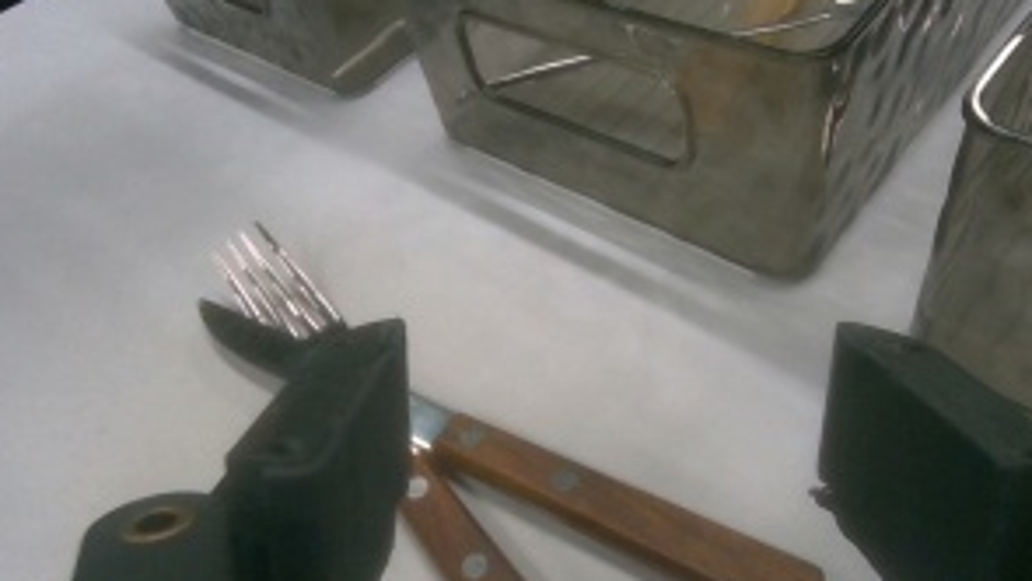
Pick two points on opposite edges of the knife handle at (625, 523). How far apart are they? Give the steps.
Physical size ≈ 1.3 cm
Endpoints: (617, 543), (640, 492)
Apparent size = sqrt((640 - 617)^2 + (543 - 492)^2) = 56 px
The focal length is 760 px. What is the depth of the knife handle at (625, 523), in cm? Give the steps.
Depth = focal length * physical size / apparent size = 760 * 1.3 / 56 = 17.6 cm
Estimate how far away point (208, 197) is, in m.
0.296
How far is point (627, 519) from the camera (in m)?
0.175
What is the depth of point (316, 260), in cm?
26.3
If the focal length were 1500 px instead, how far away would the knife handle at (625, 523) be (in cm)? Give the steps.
Depth = focal length * physical size / apparent size = 1500 * 1.3 / 56 = 34.8 cm
